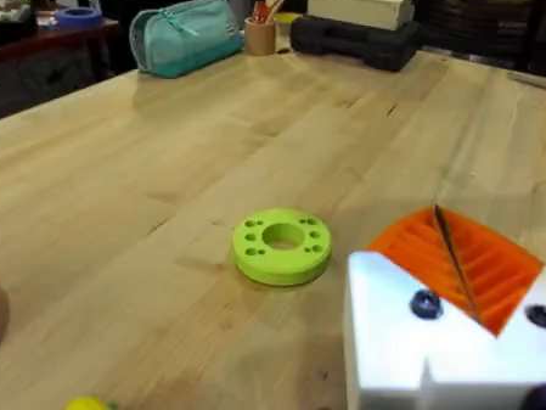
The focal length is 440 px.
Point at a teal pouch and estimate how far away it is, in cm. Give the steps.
Pixel: (187, 33)
Opposite edges: (176, 3), (196, 69)
Apparent size = sqrt((196 - 176)^2 + (69 - 3)^2) = 69 px
Physical size: about 12.3 cm
Depth = focal length * physical size / apparent size = 440 * 12.3 / 69 = 78.4 cm
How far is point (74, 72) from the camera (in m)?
2.486
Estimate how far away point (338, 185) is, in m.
0.510
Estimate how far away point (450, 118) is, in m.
0.685
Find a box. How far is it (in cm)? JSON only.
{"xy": [362, 3], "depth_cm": 85.3}
